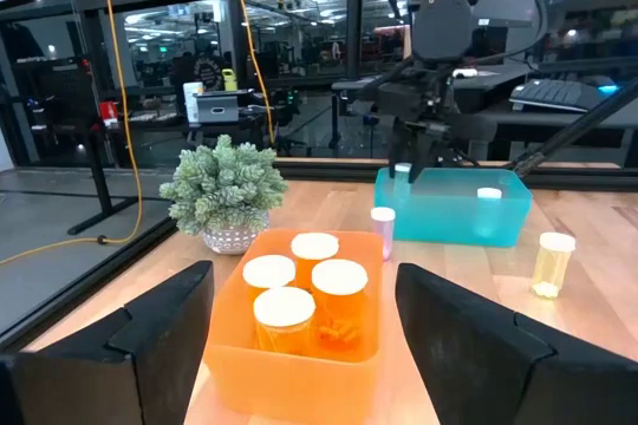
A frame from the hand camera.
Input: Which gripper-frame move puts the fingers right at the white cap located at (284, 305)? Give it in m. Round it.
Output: left by 0.00, then down by 0.10, then forward by 0.15
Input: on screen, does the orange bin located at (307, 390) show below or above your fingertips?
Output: below
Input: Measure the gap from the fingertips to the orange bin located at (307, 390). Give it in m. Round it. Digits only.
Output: 0.17
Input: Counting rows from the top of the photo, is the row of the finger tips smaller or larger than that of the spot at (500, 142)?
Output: larger
